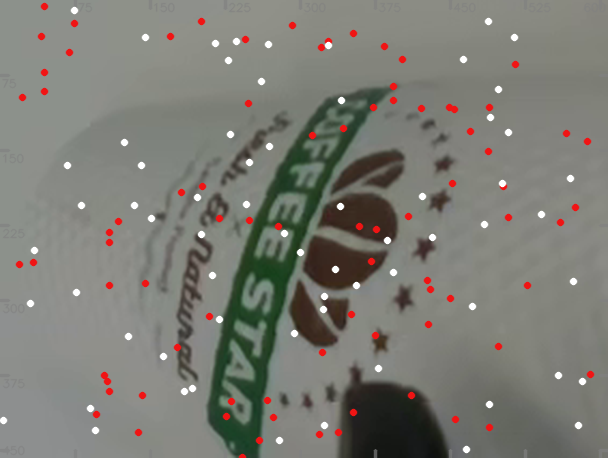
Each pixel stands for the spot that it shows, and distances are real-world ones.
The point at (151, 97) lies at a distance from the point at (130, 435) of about 8 centimeters.
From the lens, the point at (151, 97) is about 30 centimeters away.
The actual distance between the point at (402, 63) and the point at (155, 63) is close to 6 centimeters.
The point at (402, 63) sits 27 centimeters from the camera.
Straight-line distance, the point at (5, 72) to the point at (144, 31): 4 centimeters.
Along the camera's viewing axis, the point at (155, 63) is 30 centimeters out.
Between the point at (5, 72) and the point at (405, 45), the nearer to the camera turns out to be the point at (405, 45).
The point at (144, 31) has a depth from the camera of 30 centimeters.
